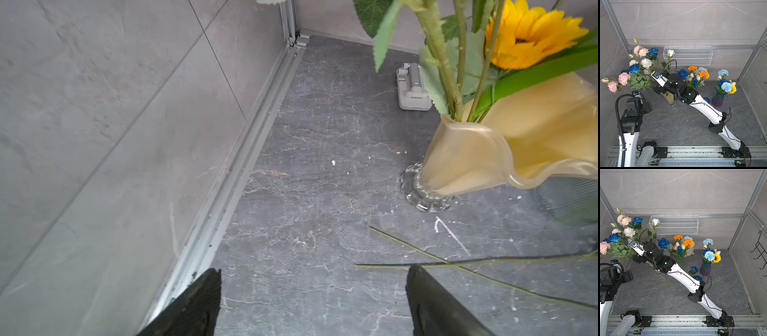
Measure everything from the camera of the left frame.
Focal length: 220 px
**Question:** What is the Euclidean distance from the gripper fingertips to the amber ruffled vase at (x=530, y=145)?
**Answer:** around 283mm

